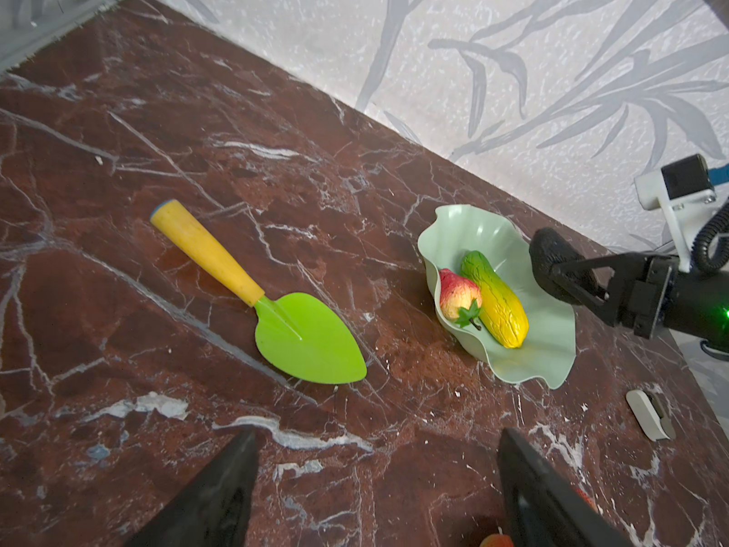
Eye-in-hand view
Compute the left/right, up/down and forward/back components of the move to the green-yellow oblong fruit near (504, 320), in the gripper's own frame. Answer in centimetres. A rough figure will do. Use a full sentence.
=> In the end effector's own frame, reaching the green-yellow oblong fruit near (504, 320) takes a move of 16 cm right, 13 cm down and 24 cm forward.
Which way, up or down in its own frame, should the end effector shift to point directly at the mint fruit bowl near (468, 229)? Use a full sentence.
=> For pointing at the mint fruit bowl near (468, 229), the required vertical shift in gripper coordinates is down.
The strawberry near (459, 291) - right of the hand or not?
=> Yes
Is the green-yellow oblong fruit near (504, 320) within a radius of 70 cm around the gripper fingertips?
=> Yes
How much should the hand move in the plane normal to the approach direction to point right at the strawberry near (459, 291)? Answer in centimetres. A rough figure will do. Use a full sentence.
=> The sideways and vertical offset from the gripper's axis to the strawberry near (459, 291) is 10 cm right and 8 cm down.
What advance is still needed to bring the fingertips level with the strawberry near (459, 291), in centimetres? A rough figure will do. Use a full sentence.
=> Counting only the direction the gripper points, the strawberry near (459, 291) is ahead of the jaw tips by 24 cm.
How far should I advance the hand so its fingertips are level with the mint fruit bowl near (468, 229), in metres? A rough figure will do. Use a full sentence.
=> The fingertips would draw level with the mint fruit bowl near (468, 229) after a forward move of 0.34 m.
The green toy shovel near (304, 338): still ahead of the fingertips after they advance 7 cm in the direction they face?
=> Yes
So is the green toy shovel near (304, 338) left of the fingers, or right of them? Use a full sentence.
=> With respect to the fingers, the green toy shovel near (304, 338) is located on the left.
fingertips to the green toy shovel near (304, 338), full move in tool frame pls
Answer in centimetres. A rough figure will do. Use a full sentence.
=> The hand-frame displacement from the fingertips to the green toy shovel near (304, 338) is 6 cm left, 9 cm down and 16 cm forward.
